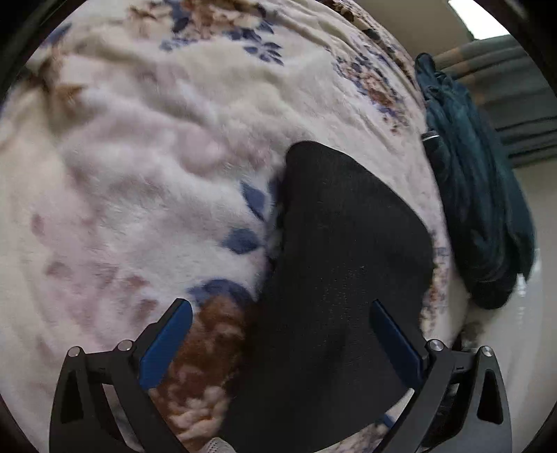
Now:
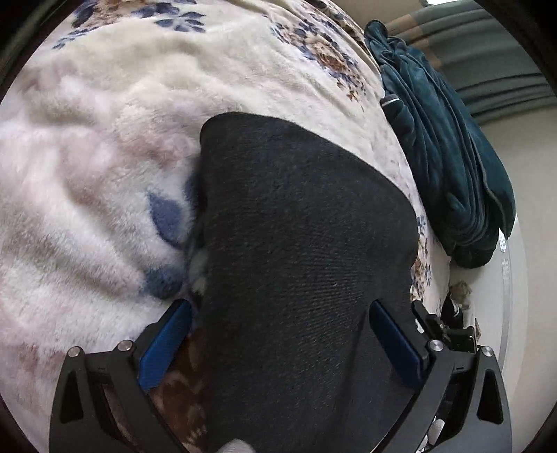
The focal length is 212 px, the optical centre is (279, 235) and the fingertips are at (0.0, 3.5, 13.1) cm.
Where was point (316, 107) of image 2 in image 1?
[364, 140]
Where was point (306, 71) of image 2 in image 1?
[359, 107]
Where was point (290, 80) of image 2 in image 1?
[345, 114]
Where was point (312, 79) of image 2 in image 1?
[363, 115]
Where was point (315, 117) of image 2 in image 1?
[362, 148]
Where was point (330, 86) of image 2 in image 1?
[377, 121]
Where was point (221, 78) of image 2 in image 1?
[295, 108]
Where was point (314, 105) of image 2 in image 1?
[362, 138]
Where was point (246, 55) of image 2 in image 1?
[313, 90]
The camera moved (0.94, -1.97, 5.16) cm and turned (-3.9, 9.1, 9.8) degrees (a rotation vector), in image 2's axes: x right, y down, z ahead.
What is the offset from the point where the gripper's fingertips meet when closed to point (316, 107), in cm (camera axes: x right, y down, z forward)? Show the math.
Match in image 1: (364, 140)
Lens distortion: too large to triangulate
Depth: about 17.5 cm
Right of the camera: about 3.6 cm
Down from the camera: about -12.4 cm
From the fingertips = (right, down, depth) - fingertips = (3.6, -12.4, 17.5) - (0.0, 3.5, 13.1) = (3.6, -15.9, 4.4) cm
Is that point where the fingertips would close? no
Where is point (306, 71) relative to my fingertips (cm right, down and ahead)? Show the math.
Match in image 1: (359, 107)
Lens distortion: too large to triangulate
Depth: about 17.8 cm
Right of the camera: about 2.9 cm
Down from the camera: about -17.8 cm
From the fingertips = (right, down, depth) - fingertips = (2.9, -17.8, 17.8) - (0.0, 3.5, 13.1) = (2.9, -21.3, 4.7) cm
Is that point where the fingertips would close? no
